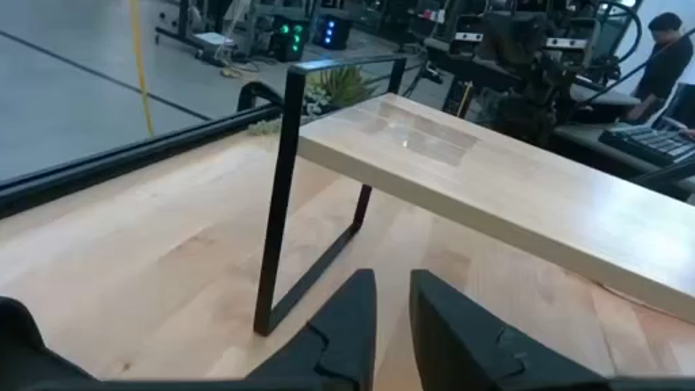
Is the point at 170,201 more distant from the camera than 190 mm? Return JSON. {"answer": true}
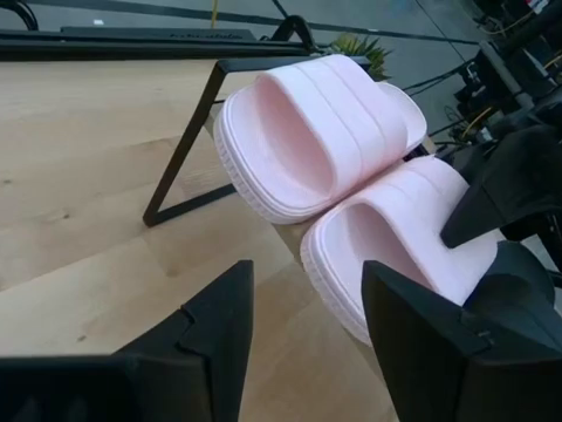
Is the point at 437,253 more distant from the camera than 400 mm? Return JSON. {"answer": false}
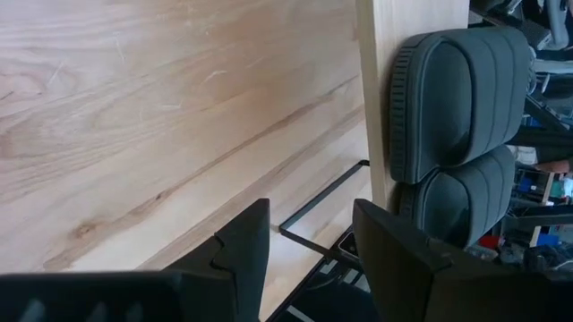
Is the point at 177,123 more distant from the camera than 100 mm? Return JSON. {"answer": true}
